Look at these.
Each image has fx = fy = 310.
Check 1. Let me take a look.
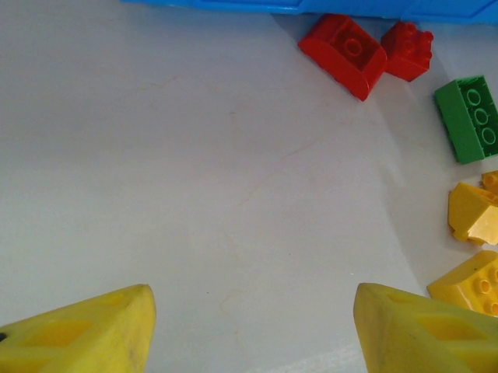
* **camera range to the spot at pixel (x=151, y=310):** 92mm
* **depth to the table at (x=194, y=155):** 186mm
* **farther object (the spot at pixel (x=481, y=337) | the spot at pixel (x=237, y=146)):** the spot at pixel (x=237, y=146)
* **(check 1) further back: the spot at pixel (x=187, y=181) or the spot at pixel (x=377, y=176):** the spot at pixel (x=377, y=176)
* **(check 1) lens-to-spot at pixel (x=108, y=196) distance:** 169mm
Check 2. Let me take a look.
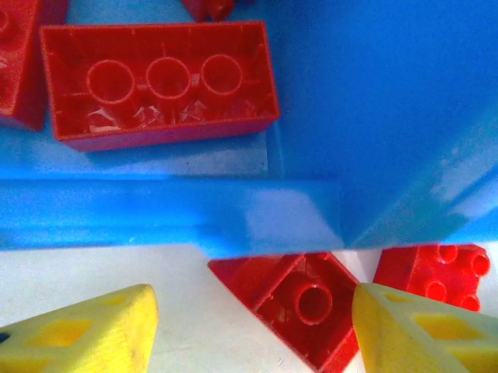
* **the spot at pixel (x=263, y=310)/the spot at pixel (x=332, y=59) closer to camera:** the spot at pixel (x=332, y=59)
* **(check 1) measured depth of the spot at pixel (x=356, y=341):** 192mm
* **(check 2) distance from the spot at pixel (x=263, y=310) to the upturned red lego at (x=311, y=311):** 17mm
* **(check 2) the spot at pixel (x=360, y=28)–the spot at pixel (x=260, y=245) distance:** 48mm
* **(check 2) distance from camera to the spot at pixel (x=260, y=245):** 61mm
